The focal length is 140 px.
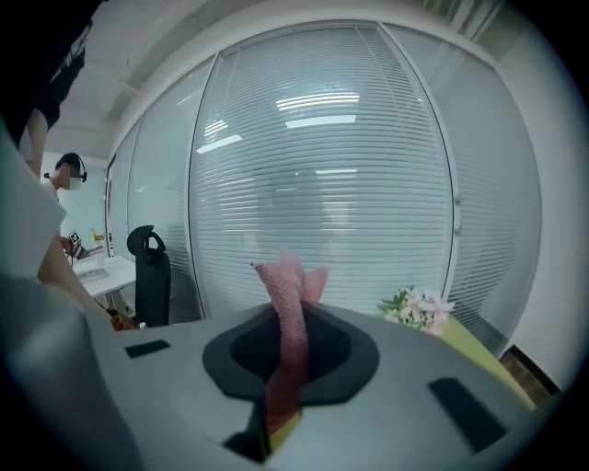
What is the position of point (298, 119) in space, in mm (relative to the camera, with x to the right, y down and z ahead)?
(11, -412, 412)

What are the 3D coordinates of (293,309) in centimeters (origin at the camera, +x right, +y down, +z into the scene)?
(-0.2, 5.4, 9.3)

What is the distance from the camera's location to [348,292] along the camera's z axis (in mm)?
444

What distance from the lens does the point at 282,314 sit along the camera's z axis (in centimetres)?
9.1

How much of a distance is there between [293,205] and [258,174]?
6.92 inches

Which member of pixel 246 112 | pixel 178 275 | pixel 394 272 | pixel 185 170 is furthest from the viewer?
pixel 178 275

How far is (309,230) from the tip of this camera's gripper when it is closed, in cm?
36.0

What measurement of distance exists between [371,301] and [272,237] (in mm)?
416

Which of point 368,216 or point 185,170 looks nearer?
point 368,216

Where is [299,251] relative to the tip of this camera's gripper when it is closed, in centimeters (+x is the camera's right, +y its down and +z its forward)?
(2.0, 0.6, 36.7)

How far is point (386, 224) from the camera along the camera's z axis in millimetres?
390

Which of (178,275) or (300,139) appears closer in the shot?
(300,139)

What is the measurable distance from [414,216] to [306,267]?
0.395 metres

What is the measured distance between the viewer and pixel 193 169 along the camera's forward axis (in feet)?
1.745

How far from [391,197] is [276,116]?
19.60 inches

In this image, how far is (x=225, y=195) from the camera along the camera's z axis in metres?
0.510

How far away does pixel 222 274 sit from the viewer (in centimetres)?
56.4

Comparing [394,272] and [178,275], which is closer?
[394,272]

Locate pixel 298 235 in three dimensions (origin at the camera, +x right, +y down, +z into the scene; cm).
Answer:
(1.0, 0.5, 46.7)

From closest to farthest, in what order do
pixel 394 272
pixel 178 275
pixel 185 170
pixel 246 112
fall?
pixel 394 272 < pixel 246 112 < pixel 185 170 < pixel 178 275

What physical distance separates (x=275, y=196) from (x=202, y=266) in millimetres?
486

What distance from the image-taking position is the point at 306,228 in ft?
1.503

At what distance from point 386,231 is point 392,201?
3.85 inches

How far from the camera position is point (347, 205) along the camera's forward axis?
416 mm

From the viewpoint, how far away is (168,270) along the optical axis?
0.464 metres

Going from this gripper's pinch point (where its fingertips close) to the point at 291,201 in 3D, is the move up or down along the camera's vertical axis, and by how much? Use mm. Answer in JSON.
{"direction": "up", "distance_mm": 163}

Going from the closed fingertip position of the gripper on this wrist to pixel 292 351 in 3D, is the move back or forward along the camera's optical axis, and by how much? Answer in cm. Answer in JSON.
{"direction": "back", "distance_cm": 2.1}
